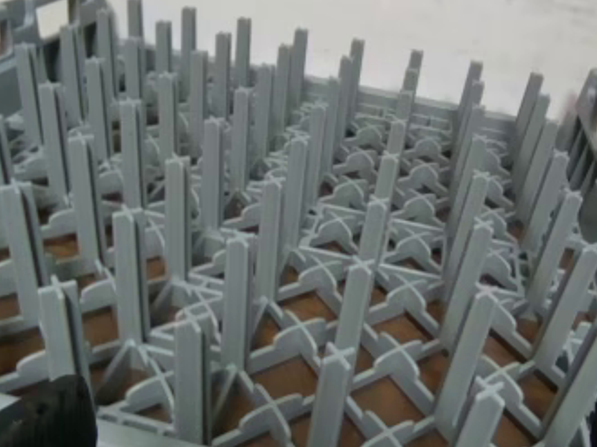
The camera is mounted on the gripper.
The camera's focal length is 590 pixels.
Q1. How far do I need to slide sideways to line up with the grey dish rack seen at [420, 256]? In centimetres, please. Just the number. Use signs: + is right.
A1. +4.9

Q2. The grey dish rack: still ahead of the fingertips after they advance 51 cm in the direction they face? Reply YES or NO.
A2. NO

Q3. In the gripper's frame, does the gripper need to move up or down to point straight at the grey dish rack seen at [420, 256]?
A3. down

